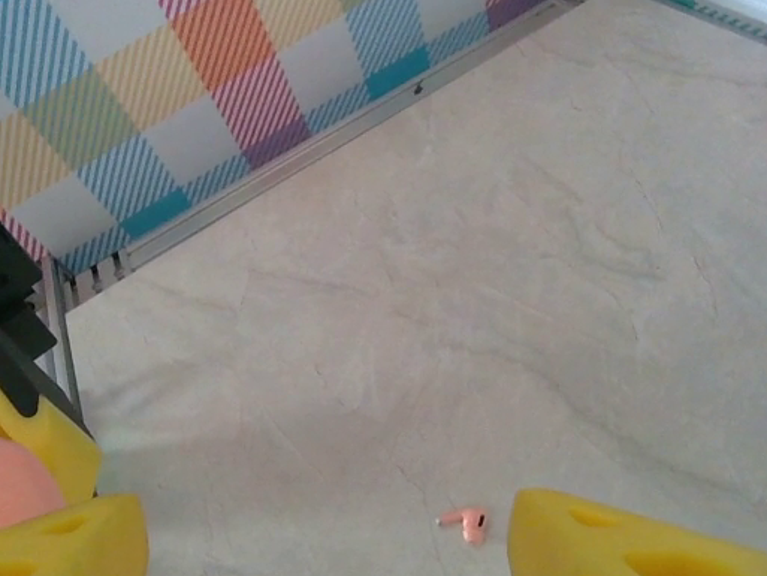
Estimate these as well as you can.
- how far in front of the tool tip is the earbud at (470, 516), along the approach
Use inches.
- The earbud at (470, 516): 8.0 inches.
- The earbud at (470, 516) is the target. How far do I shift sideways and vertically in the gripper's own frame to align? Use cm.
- It's 9.4 centimetres right and 21.1 centimetres down in the gripper's frame.
